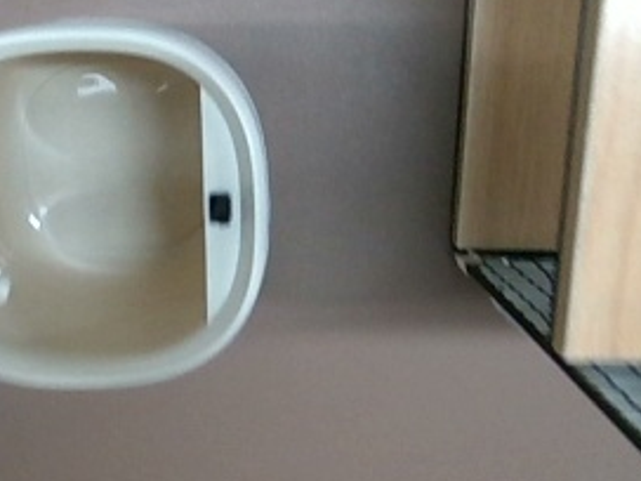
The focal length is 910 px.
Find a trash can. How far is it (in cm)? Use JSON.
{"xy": [95, 222], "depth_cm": 46.0}
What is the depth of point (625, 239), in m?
0.299
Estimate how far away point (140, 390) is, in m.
0.488
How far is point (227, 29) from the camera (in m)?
0.444
